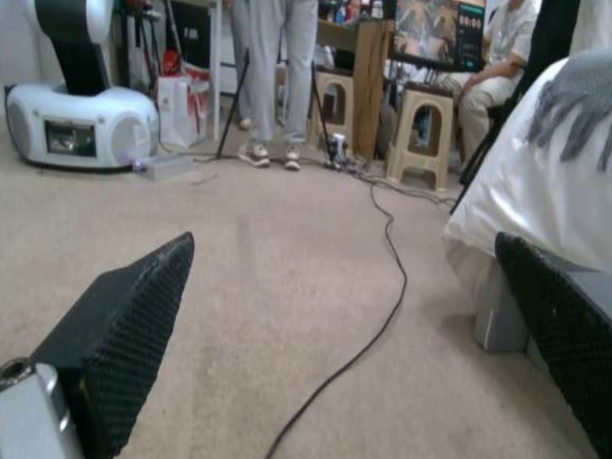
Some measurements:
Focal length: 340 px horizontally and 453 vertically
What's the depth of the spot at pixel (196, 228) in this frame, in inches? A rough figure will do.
about 46 inches

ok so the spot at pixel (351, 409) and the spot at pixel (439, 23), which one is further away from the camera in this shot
the spot at pixel (439, 23)

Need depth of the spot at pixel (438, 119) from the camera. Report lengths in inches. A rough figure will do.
about 81 inches

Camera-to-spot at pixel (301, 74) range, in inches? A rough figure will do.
about 76 inches

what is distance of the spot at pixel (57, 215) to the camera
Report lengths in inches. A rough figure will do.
about 42 inches

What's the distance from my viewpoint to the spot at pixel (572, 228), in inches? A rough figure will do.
about 25 inches

